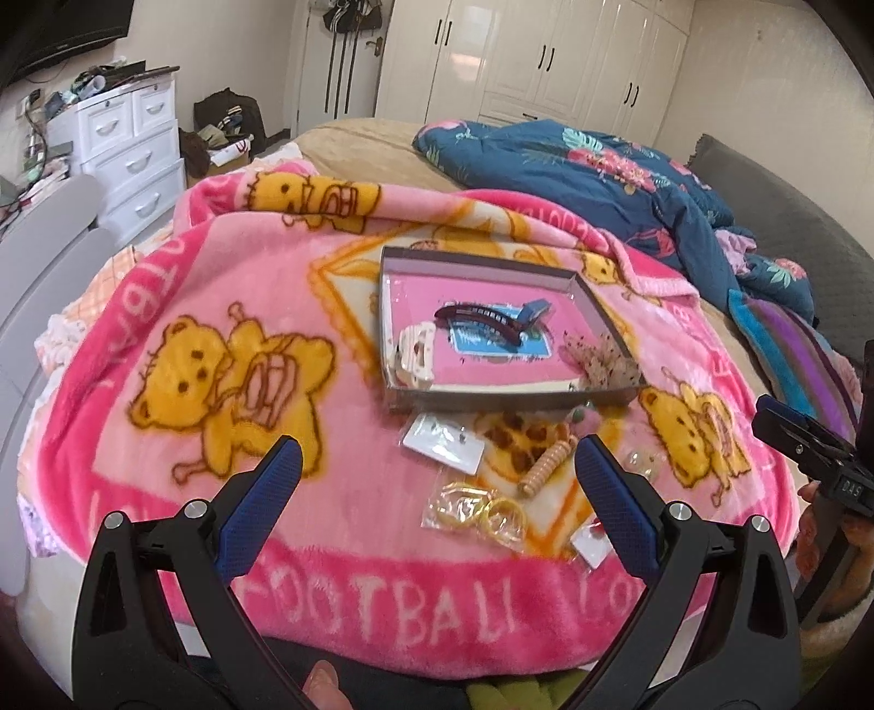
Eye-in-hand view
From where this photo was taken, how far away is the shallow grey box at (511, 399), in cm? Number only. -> 30.3
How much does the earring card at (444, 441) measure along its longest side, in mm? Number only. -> 66
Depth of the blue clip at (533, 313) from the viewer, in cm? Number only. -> 39.6
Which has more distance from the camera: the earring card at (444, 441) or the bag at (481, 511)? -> earring card
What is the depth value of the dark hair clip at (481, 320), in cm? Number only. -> 39.2
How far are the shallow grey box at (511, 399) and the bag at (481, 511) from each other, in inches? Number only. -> 4.3
